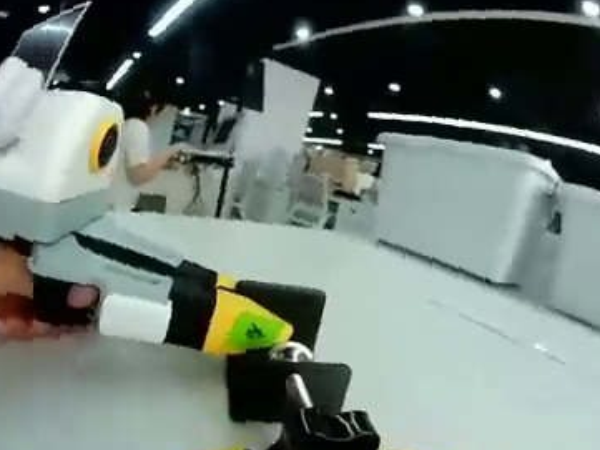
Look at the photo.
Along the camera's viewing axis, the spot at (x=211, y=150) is 181.4 centimeters out.
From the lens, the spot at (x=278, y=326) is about 17.0 centimeters away.
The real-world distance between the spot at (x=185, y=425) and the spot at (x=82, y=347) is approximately 8.3 centimeters.
